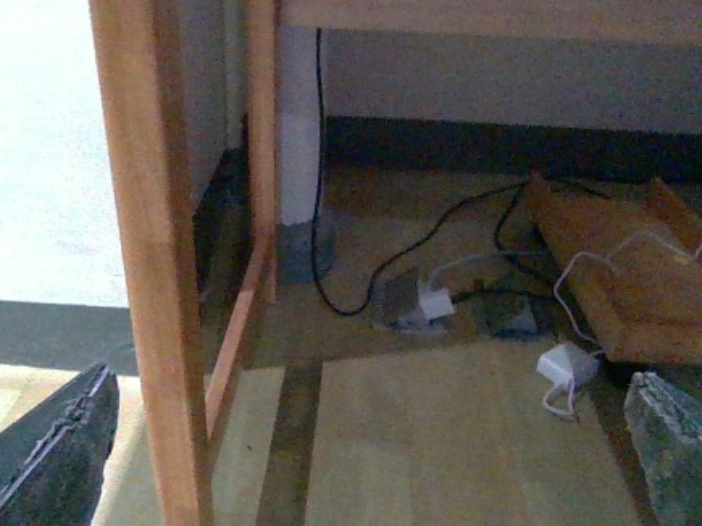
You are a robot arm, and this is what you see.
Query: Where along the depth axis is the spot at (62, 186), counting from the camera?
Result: 670 mm
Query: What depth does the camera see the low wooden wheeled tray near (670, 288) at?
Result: 947 mm
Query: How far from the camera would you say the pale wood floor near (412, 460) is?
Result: 740 mm
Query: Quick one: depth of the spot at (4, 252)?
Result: 712 mm
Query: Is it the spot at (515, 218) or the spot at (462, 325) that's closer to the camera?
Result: the spot at (462, 325)
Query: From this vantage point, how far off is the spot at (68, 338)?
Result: 783 mm
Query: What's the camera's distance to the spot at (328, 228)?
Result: 1096 mm
